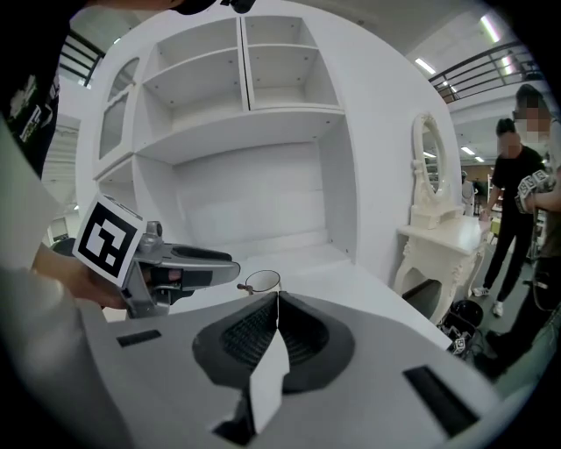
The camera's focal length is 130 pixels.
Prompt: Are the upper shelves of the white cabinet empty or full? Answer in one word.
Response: Empty

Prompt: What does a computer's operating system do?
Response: It manages the computer's hardware and lets other programs run.

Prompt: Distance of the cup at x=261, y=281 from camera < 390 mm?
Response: yep

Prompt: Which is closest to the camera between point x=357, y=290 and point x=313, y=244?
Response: point x=357, y=290

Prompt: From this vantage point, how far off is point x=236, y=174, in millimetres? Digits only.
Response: 544

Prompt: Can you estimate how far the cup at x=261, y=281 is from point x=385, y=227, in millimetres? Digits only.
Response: 760

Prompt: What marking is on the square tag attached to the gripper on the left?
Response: A black and white blocky pattern

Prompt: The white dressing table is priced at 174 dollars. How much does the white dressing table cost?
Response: 174 dollars

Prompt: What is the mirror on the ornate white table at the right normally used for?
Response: Seeing your own reflection

